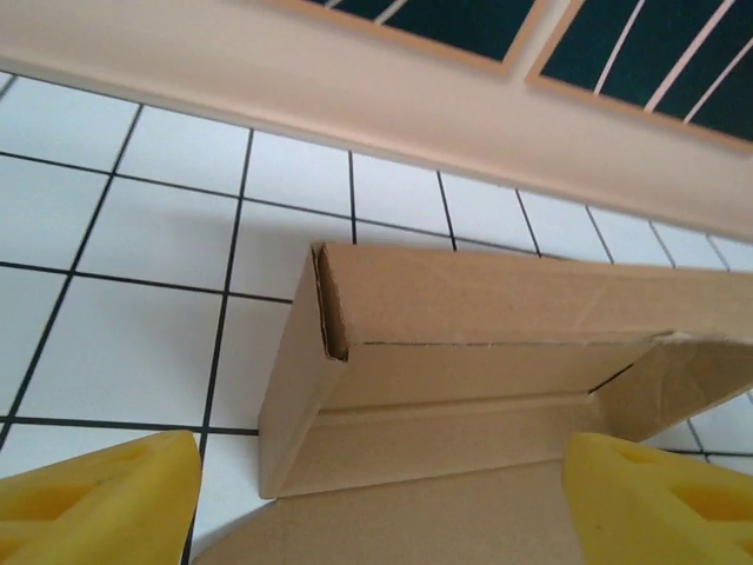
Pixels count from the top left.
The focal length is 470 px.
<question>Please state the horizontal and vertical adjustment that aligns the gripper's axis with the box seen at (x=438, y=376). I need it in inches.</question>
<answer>It's 1.5 in right and 4.3 in down.</answer>
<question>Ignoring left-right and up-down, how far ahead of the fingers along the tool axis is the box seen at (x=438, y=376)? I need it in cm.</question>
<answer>16.9 cm in the pointing direction.</answer>
